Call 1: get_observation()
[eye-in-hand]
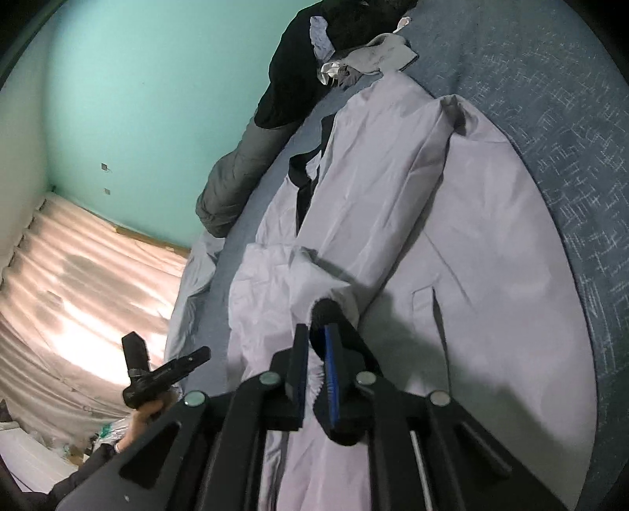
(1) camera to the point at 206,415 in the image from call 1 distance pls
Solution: 6.1 centimetres.
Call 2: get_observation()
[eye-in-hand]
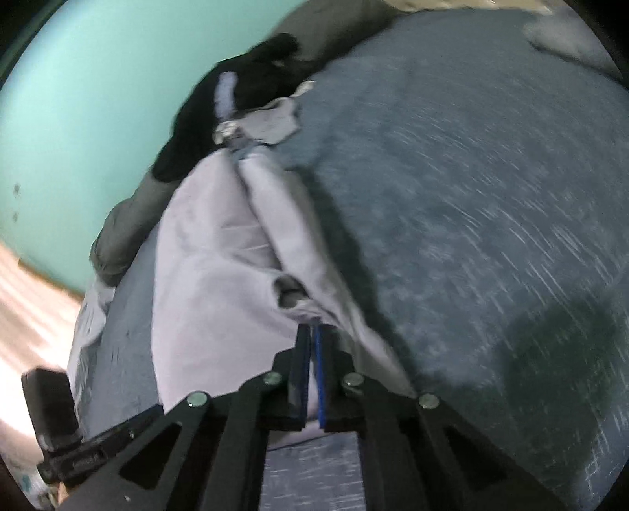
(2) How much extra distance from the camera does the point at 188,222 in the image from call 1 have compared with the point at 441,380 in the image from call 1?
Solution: 158.2 centimetres.
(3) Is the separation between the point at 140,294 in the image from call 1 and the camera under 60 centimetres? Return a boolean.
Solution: False
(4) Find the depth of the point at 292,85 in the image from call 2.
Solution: 56.0 centimetres.
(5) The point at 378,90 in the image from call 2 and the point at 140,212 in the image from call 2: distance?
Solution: 99.8 centimetres.
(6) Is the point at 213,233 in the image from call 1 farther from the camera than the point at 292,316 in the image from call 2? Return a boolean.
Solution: True
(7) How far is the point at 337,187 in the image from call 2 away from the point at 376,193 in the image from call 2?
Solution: 4.8 centimetres.
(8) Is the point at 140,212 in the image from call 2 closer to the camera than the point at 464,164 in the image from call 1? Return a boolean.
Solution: False
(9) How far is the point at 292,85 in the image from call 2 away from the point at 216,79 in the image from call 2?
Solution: 26.7 centimetres.
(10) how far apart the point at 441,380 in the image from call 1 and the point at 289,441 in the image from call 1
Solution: 16.4 centimetres.
